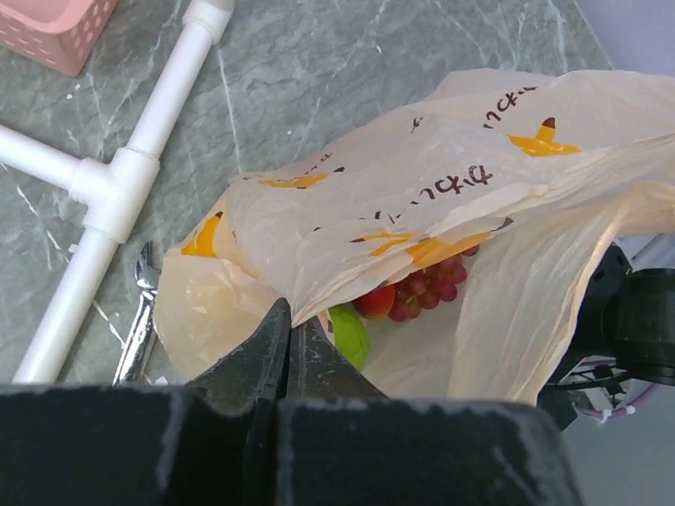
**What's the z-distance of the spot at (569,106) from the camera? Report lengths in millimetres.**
Roughly 193 mm from the viewpoint.

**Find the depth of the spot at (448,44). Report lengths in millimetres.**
Its depth is about 473 mm.

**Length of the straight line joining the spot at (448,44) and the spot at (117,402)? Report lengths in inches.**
Looks like 20.1 in.

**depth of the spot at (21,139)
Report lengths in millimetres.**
Depth: 313 mm.

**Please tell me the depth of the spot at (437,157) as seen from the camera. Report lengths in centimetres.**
Its depth is about 18.6 cm.

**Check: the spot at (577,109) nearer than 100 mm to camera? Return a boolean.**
False

